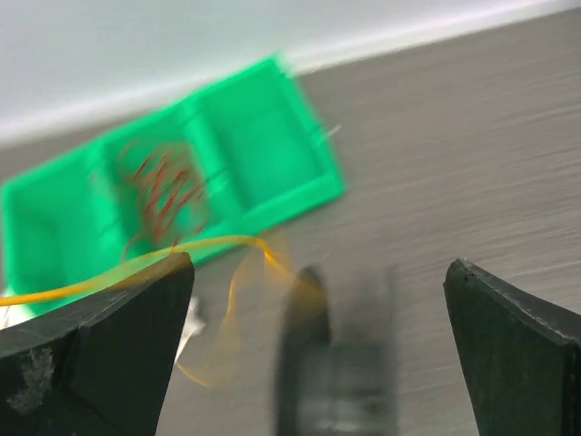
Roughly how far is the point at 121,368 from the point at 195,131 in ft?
1.37

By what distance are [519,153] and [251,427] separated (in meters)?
0.41

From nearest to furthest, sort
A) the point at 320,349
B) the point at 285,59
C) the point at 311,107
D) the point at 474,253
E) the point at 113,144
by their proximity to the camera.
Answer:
the point at 320,349 → the point at 474,253 → the point at 113,144 → the point at 311,107 → the point at 285,59

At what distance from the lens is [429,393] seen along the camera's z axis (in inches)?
15.73

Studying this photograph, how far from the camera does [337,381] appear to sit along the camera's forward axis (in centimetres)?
29.5

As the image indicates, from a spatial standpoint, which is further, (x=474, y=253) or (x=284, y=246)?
(x=284, y=246)

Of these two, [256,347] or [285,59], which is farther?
[285,59]

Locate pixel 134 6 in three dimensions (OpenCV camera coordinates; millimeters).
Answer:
(-186, -254, 533)

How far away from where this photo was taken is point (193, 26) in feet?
1.85

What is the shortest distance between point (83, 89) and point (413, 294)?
1.776ft

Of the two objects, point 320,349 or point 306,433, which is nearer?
point 306,433

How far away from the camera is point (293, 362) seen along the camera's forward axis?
0.29m

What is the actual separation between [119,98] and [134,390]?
632mm

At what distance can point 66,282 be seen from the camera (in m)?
0.55

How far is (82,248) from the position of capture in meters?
0.56

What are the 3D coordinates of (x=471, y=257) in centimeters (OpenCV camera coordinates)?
(18.9, 4.1, 43.9)

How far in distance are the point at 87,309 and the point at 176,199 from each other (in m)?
0.47

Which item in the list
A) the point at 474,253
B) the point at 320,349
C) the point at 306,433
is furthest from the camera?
the point at 474,253

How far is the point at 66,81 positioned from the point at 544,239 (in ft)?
2.11

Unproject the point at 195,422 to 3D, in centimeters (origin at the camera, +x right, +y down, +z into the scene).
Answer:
(-9.4, 20.5, 44.5)

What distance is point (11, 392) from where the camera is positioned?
0.07m

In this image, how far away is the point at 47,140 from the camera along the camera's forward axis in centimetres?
66.7

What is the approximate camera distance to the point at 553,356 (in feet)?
0.25
